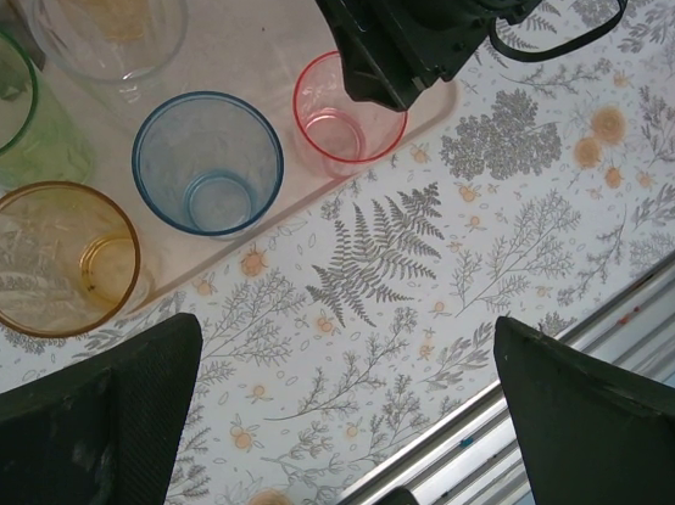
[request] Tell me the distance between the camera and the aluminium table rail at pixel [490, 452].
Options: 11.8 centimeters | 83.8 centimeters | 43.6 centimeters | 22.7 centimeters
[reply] 43.6 centimeters
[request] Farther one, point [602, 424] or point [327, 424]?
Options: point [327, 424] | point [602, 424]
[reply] point [327, 424]
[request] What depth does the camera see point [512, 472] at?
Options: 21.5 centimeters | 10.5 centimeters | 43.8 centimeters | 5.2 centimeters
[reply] 43.8 centimeters
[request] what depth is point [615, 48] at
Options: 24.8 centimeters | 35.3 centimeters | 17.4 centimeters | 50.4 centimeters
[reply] 50.4 centimeters
